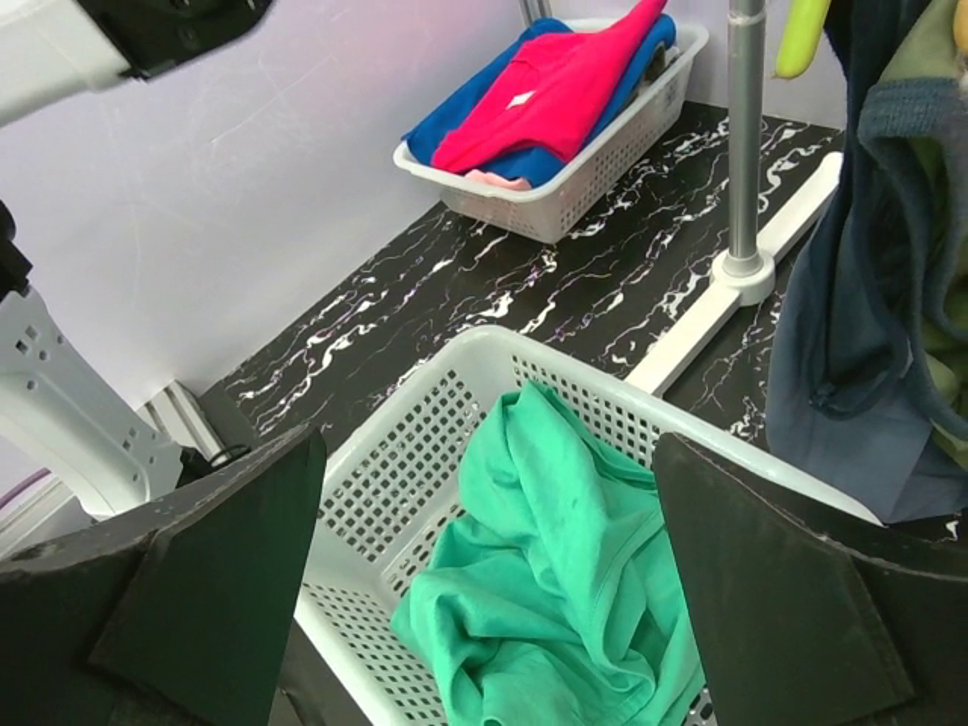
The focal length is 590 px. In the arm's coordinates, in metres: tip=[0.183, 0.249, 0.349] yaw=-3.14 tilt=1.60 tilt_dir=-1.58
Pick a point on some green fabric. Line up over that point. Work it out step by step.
Green fabric: at (542, 616)
Spot straight below the gripper: (640, 698)
Offset right in the image ≈ -0.048 m
Offset up in the image ≈ 0.043 m
Image right, in the arm's axes = (cos(yaw), sin(yaw)) = (cos(-3.14), sin(-3.14)) = (-1.000, -0.002)
Image up, in the arm's axes = (-sin(yaw), cos(yaw)) = (0.002, -1.000)
Move = offset right × image right + offset up × image up = -0.048 × (-1.000, -0.002) + 0.043 × (0.002, -1.000) = (0.048, -0.043) m
Target = tip + move = (0.183, 0.249) + (0.048, -0.043) = (0.231, 0.206) m
Distance to move = √(0.048² + (-0.043)²) = 0.064 m
Lined up to begin with (within 0.02 m)? 0.064 ≥ 0.02, so no
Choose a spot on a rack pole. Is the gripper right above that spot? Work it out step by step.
Rack pole: at (741, 120)
Spot straight below the gripper: (640, 698)
Offset right in the image ≈ 0.154 m
Offset up in the image ≈ 0.347 m
Image right, in the arm's axes = (cos(yaw), sin(yaw)) = (cos(-3.14), sin(-3.14)) = (-1.000, -0.002)
Image up, in the arm's axes = (-sin(yaw), cos(yaw)) = (0.002, -1.000)
Move = offset right × image right + offset up × image up = 0.154 × (-1.000, -0.002) + 0.347 × (0.002, -1.000) = (-0.153, -0.347) m
Target = tip + move = (0.183, 0.249) + (-0.153, -0.347) = (0.030, -0.098) m
Distance to move = √((-0.153)² + (-0.347)²) = 0.379 m
Lined up (within 0.02 m)? 0.379 ≥ 0.02, so no
